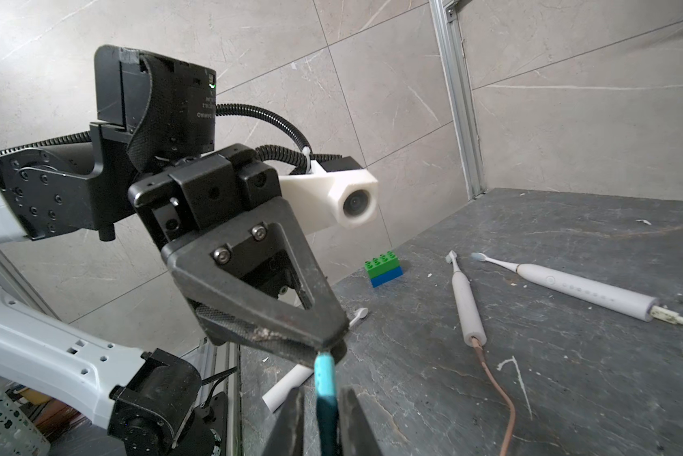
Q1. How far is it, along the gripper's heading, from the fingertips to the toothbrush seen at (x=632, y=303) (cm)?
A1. about 16.8 cm

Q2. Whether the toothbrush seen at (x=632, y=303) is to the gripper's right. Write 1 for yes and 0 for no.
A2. 1

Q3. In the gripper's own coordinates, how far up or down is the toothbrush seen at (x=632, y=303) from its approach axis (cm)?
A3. 9.0 cm down

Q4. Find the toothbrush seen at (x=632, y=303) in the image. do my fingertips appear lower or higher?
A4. lower

